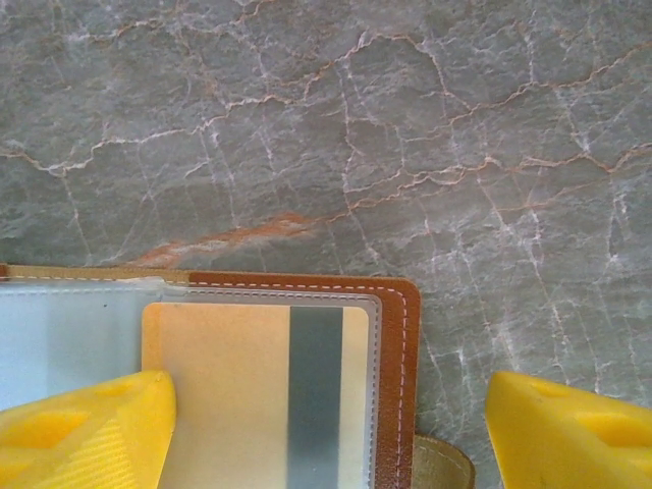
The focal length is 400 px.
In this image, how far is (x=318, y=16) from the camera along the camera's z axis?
0.322 ft

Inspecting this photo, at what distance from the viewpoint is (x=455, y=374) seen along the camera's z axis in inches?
4.18

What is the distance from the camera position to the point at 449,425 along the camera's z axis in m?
0.11

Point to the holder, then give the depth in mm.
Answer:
(399, 387), 100 mm

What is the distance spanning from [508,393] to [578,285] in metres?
0.04

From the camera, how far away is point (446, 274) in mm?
104

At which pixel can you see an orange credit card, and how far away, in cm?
[256, 391], 9.6 cm

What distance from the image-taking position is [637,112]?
0.339 feet

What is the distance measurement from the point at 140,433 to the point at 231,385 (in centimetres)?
2.3

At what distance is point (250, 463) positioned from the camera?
0.318 feet

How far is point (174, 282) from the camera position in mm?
98

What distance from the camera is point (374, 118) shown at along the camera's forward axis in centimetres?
10.1

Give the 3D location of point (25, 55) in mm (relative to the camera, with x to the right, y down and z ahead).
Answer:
(-74, -45, 96)

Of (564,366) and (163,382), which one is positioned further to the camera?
(564,366)

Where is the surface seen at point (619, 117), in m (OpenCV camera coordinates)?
(0.076, -0.032, 0.103)

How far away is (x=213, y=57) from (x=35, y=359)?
0.09 meters

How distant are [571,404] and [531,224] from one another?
0.05 m
